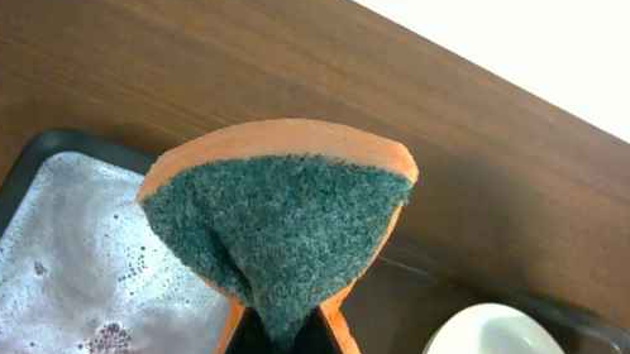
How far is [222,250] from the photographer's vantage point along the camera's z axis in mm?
82

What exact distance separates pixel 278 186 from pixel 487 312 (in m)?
0.364

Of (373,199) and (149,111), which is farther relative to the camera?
(149,111)

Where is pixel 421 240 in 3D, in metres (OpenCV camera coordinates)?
(0.101, 0.061, 0.401)

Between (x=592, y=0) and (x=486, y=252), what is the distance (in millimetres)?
287

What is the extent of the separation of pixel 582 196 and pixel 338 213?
56.7cm

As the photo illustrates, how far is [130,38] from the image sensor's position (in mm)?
347

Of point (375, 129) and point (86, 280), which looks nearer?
point (86, 280)

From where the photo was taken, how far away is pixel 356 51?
1.507 ft

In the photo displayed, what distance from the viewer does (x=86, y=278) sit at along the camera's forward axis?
0.255 meters

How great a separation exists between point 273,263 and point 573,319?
1.555 ft

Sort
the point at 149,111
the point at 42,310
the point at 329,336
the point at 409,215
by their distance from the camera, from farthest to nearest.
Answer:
1. the point at 409,215
2. the point at 149,111
3. the point at 42,310
4. the point at 329,336

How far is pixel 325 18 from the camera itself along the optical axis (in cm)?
45.8

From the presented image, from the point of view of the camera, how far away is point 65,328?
24.0 centimetres

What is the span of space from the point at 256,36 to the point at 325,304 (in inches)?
14.50

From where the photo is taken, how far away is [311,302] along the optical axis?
8.1cm

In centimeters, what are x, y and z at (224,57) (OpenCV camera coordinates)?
(-8.6, -11.3, 38.1)

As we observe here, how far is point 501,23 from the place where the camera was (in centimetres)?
48.5

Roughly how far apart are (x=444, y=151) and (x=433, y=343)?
205 millimetres

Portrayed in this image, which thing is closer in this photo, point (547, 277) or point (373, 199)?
point (373, 199)

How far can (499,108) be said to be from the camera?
0.530m

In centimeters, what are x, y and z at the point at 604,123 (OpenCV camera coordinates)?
(41.1, -7.7, 60.8)

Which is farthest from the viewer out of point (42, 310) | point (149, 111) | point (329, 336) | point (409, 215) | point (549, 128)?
point (549, 128)
